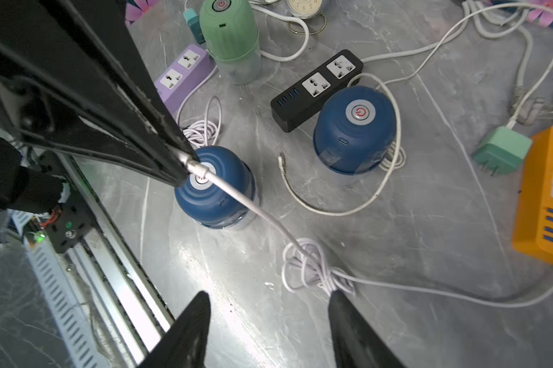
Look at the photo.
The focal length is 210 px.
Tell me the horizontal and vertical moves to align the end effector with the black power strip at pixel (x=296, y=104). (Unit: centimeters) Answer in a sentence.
The in-plane displacement between the gripper axis and the black power strip at pixel (x=296, y=104) amounts to 5.0 cm to the right and 4.2 cm up.

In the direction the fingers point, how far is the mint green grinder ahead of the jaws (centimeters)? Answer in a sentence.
The fingertips would draw even with the mint green grinder after a forward move of 30.0 cm.

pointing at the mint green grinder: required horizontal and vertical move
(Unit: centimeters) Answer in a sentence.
Aiming the tool tip at the mint green grinder without moving forward requires 5.2 cm to the left and 13.8 cm up.

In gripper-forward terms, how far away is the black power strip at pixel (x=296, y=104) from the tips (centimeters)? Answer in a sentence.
The black power strip at pixel (x=296, y=104) lies ahead of the gripper tips, along the gripper axis, by 28.9 cm.

